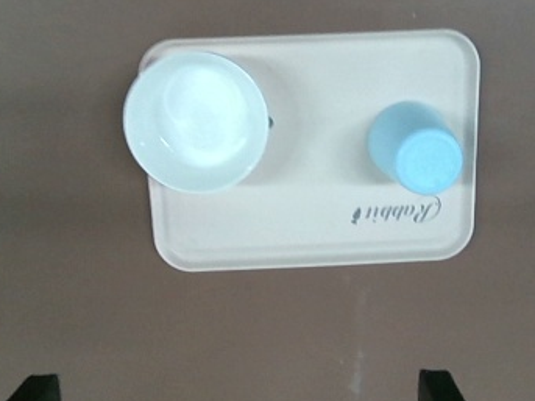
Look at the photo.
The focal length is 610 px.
Would the white bowl near [194, 108] turn out too wide for fingers spreading to 4.9 cm?
Yep
The white bowl near [194, 108] stays put; if you carried the light blue cup there, would you move it right or left across the image?
Left
